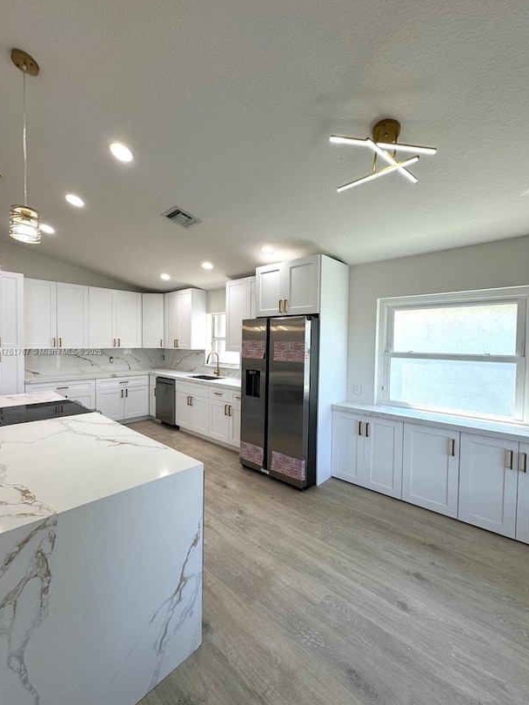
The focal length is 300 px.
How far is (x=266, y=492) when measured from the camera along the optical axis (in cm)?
299

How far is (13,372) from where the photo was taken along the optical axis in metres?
3.70

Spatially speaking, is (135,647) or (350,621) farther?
(350,621)

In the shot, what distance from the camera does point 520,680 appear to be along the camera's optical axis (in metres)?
1.32

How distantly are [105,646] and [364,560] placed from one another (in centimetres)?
161

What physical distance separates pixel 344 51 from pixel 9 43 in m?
1.69

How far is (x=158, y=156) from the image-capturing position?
2188 mm

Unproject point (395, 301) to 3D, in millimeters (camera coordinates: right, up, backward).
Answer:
(1403, 545, -3169)

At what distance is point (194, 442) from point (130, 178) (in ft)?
11.1

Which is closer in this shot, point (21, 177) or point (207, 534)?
point (207, 534)

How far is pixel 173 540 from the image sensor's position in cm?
131

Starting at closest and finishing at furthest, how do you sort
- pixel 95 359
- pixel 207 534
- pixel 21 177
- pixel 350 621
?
pixel 350 621, pixel 207 534, pixel 21 177, pixel 95 359

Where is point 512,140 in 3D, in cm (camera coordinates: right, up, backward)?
(134, 114, -159)

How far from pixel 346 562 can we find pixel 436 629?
578mm

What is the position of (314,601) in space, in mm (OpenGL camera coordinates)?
(289, -1434, -1714)

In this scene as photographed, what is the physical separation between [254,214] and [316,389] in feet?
5.88

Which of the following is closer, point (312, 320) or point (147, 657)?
point (147, 657)

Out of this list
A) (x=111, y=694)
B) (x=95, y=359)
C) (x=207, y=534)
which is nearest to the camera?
(x=111, y=694)

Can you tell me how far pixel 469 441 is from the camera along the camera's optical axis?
7.92 ft

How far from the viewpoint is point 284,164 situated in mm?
2061

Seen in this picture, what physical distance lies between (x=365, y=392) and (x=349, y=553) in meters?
1.64

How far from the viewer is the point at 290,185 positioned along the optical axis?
225 centimetres

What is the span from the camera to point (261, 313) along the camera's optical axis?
139 inches
